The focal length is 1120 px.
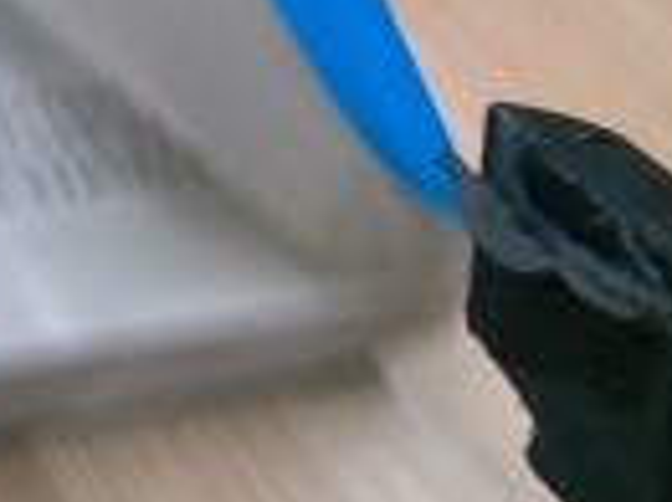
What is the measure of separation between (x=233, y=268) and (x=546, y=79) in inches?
3.14

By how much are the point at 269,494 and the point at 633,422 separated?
86 mm

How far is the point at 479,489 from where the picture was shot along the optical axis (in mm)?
171

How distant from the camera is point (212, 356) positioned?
16.3 cm

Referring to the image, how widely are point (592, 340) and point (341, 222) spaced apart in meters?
0.071

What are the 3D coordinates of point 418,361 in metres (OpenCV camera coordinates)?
(0.011, 0.016, 0.177)

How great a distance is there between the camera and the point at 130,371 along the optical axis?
0.158m

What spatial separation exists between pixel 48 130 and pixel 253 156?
3.9 centimetres

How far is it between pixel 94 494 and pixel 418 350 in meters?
0.054

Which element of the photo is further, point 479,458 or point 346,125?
point 479,458

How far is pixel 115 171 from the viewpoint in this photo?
0.167m

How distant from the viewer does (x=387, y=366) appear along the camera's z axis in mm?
175

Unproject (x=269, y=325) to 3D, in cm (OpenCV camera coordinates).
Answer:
(-1.0, 1.0, 16.5)

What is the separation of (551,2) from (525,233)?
0.141 metres

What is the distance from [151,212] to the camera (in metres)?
0.165

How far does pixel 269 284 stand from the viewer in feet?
0.541

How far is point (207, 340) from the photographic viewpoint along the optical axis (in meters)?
0.161

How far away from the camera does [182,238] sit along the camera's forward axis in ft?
0.540

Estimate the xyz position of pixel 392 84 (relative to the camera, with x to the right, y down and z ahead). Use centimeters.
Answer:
(0.7, -2.2, 15.1)
